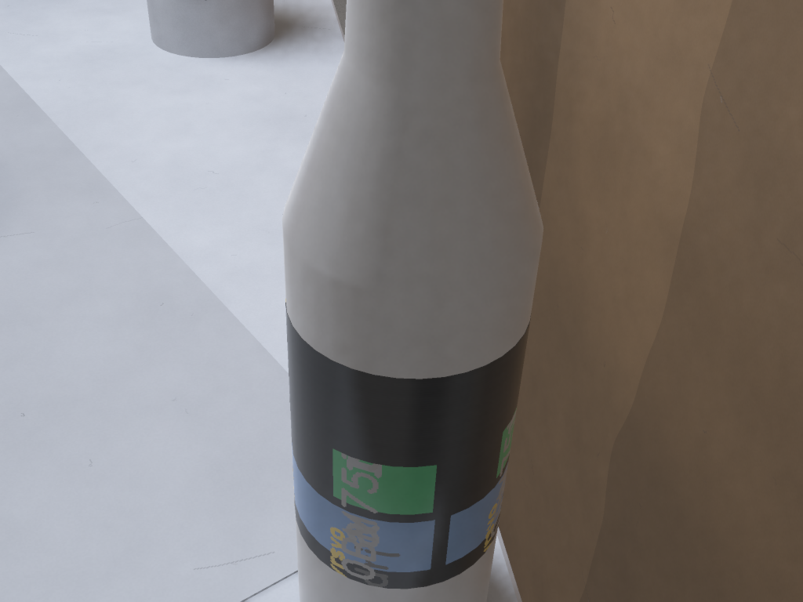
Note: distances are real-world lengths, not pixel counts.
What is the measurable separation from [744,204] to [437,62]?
262 millimetres

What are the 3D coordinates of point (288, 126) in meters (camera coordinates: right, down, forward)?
(-0.068, -0.105, 0.555)

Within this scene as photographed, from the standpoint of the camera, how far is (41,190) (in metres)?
0.483

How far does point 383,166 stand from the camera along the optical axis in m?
0.182

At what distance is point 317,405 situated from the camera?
219 millimetres

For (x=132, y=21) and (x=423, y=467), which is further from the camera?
(x=132, y=21)

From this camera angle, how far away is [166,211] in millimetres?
473

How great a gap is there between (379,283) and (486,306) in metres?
0.024

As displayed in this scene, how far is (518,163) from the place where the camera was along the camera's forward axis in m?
0.195

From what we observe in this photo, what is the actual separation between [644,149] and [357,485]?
0.324m

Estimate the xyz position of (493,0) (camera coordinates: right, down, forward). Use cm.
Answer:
(1.7, -5.7, 17.4)

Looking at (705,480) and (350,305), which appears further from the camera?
(705,480)

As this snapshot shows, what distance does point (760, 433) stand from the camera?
396 millimetres

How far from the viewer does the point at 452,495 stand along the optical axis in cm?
22.9

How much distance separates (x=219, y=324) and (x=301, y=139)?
0.584ft

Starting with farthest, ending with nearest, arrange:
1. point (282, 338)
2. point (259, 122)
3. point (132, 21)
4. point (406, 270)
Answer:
1. point (132, 21)
2. point (259, 122)
3. point (282, 338)
4. point (406, 270)

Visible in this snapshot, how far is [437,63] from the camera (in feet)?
0.572

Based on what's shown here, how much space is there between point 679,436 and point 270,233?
0.232 m

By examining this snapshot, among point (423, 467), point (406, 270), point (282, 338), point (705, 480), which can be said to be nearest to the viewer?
point (406, 270)

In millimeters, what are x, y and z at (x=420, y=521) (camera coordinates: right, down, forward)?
(5, 55, 232)

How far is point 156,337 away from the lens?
391mm

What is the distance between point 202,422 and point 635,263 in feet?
0.885

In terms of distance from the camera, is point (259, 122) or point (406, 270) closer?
point (406, 270)
